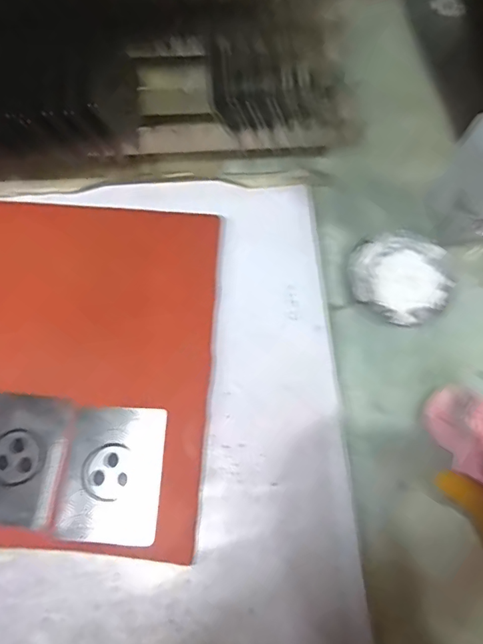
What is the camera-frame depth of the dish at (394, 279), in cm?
39.8
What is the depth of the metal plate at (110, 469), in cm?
33.3
